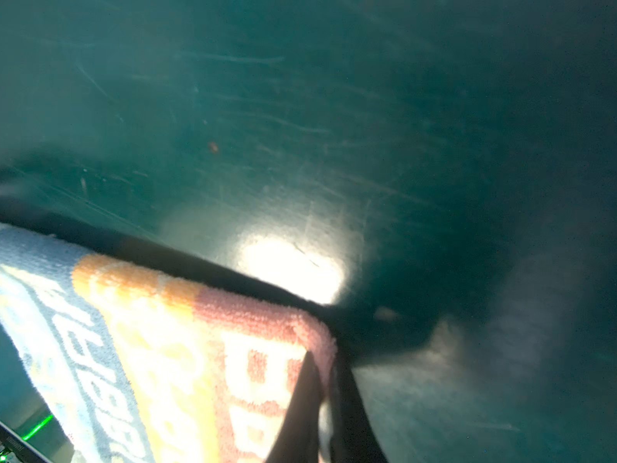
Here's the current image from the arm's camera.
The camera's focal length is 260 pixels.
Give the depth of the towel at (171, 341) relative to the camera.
112 millimeters
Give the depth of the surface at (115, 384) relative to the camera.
152 millimeters
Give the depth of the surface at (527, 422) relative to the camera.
77 millimeters
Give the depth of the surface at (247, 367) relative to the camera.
101 millimeters
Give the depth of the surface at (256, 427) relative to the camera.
116 millimeters
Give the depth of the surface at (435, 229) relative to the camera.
65 millimeters
